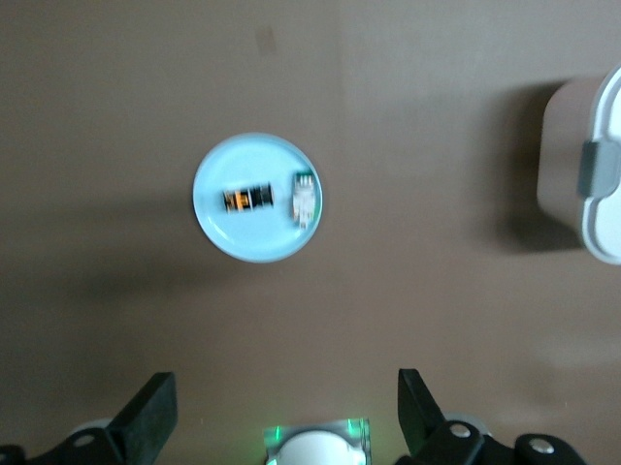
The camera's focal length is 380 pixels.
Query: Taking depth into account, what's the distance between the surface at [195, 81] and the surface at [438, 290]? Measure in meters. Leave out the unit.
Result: 0.482
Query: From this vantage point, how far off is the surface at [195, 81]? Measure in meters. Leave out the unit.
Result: 0.505
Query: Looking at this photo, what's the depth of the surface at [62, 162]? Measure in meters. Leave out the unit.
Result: 0.531
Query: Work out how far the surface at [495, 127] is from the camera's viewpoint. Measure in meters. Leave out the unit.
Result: 0.537
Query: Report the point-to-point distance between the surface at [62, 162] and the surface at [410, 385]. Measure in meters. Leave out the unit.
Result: 0.582
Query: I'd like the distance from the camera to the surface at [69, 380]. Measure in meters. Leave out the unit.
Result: 0.644
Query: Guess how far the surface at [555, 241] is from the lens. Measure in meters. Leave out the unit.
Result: 0.594
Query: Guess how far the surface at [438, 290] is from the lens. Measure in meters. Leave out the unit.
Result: 0.614
